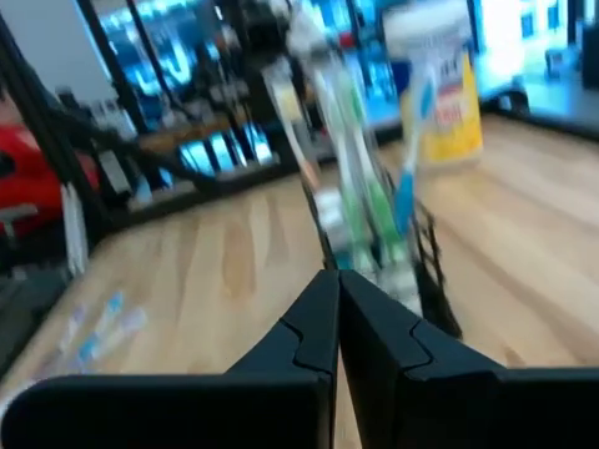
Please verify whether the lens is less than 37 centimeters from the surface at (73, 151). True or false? false
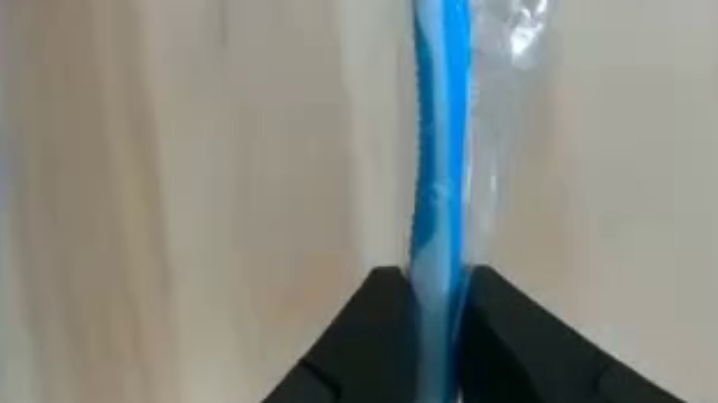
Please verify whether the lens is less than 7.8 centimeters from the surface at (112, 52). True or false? false
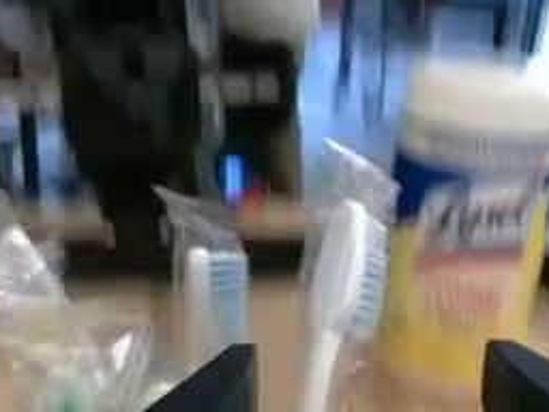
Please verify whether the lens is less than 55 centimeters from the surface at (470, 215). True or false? true
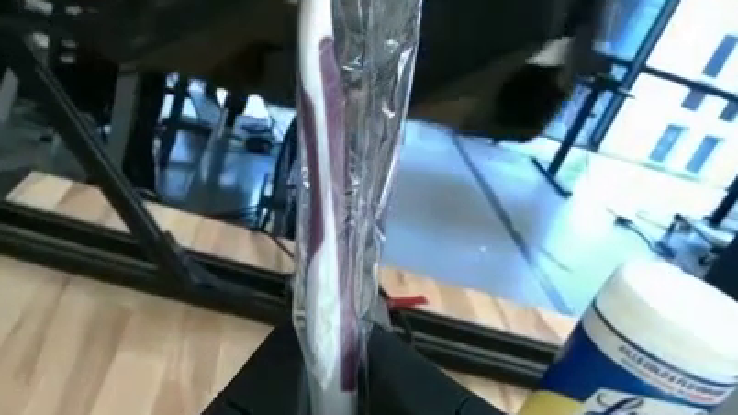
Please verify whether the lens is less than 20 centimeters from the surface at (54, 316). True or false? false
